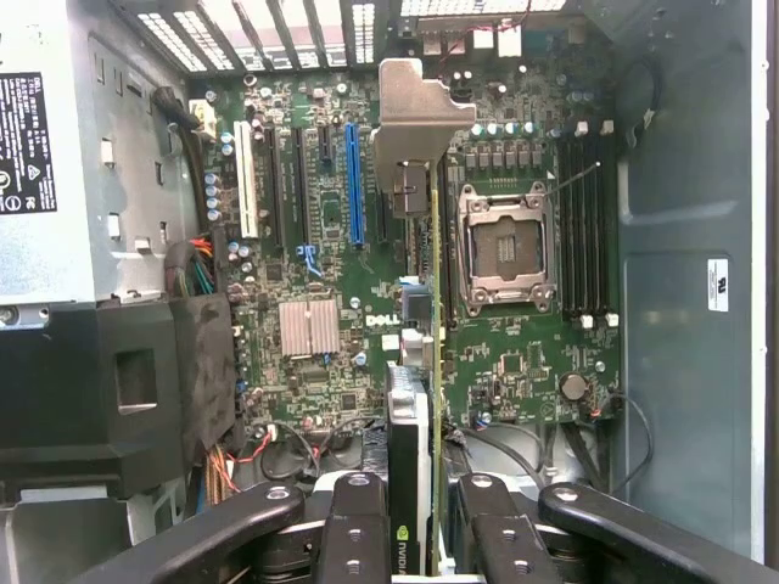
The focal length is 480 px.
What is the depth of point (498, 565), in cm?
7.5
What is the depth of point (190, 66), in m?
0.340
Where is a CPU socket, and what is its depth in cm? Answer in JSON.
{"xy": [504, 230], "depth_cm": 37.5}
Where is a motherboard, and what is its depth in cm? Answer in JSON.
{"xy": [329, 273], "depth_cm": 37.5}
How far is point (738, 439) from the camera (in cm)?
25.5
